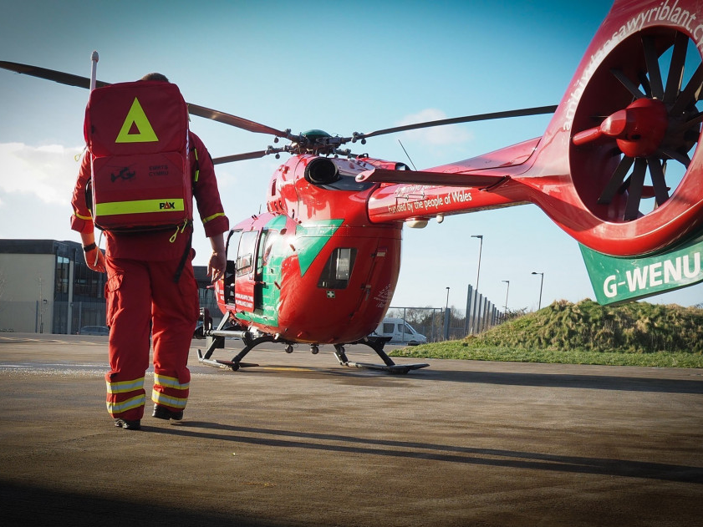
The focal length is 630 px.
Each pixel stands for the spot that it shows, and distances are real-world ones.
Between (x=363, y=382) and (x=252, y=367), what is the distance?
273 centimetres

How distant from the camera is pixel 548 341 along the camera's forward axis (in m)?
16.1

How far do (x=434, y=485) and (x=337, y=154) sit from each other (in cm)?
725

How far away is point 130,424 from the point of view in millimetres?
3726

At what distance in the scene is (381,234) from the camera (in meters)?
8.02

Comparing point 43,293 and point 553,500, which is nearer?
point 553,500

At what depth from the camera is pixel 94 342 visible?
18.1 meters

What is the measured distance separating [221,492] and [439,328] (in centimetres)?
2889

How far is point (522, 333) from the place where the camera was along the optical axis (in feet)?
54.8

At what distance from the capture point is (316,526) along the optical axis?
1.96 m

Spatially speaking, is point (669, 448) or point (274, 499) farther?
point (669, 448)

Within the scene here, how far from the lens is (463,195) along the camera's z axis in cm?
616

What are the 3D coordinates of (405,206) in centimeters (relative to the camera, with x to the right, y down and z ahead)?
(62, -65, 723)

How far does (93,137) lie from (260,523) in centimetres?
285

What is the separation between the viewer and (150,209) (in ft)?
12.8

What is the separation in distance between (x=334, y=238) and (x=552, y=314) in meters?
10.7

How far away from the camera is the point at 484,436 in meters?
3.78

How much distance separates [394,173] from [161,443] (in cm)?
284

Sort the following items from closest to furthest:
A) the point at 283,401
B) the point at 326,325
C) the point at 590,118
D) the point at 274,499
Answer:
the point at 274,499 → the point at 590,118 → the point at 283,401 → the point at 326,325

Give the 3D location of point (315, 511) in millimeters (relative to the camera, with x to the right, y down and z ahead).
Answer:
(-121, 837, 2130)

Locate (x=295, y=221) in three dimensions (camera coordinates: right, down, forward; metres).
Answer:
(-0.76, -0.57, 8.56)

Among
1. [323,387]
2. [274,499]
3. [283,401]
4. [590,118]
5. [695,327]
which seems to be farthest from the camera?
[695,327]

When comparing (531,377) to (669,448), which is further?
(531,377)
